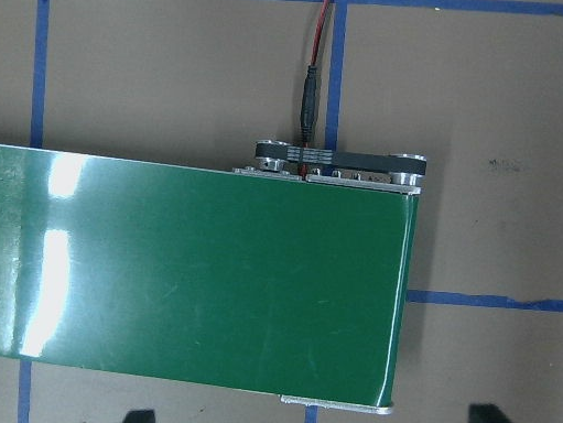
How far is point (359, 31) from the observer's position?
16.50 inches

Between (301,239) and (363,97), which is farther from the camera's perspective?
(363,97)

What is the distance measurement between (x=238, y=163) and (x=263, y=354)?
156mm

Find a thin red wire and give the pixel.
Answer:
(318, 31)

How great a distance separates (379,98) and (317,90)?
0.166 ft

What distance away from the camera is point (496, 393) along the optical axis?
42.7 centimetres

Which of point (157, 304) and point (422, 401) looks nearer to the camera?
point (157, 304)

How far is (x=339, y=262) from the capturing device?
0.357 metres

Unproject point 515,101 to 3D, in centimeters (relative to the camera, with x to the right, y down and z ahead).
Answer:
(19.0, -8.9, 42.0)

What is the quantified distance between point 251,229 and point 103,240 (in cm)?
10.6

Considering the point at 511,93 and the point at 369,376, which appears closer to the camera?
the point at 369,376

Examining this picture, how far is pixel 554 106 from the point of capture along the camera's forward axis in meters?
0.420

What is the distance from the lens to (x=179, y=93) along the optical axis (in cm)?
42.1

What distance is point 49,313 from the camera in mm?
361

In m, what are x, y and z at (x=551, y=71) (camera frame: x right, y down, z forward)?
(0.219, -0.114, 0.420)

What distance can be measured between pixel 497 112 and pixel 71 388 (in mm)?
424

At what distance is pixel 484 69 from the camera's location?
1.378 feet

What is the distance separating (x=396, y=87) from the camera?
0.420 meters
